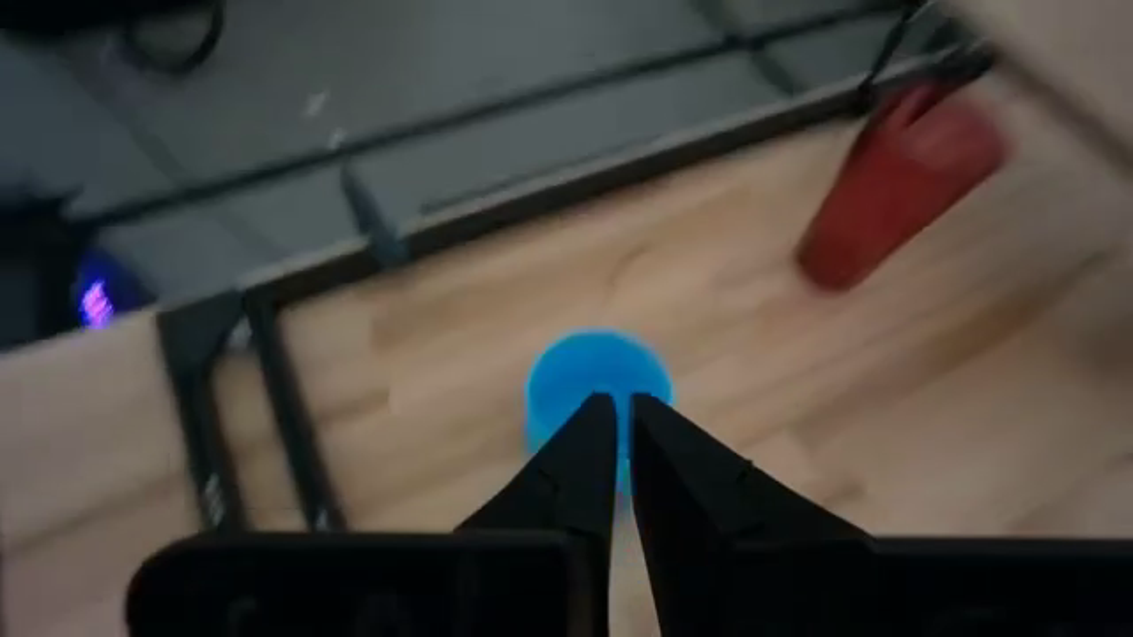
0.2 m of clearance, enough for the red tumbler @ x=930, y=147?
Yes

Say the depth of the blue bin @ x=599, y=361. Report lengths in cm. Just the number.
36.1

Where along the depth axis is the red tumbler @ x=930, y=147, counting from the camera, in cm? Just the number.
36.7

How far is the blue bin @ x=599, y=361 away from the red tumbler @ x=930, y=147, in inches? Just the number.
10.0

